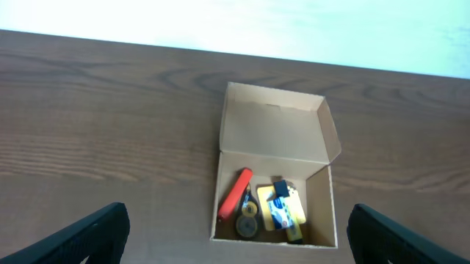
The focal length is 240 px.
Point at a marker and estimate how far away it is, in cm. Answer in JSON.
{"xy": [235, 193], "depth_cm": 43.2}
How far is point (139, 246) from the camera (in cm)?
40.8
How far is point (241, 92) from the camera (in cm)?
47.2
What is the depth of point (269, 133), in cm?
43.8
